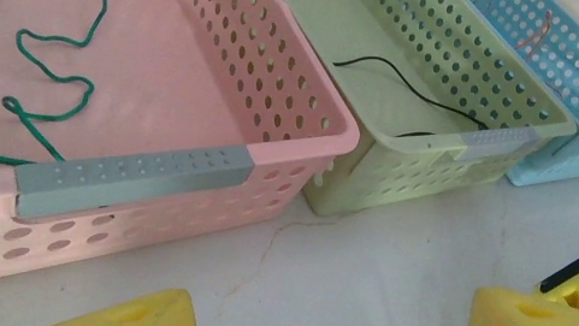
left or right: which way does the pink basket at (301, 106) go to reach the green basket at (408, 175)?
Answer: Right
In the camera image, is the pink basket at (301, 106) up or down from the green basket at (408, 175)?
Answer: Up
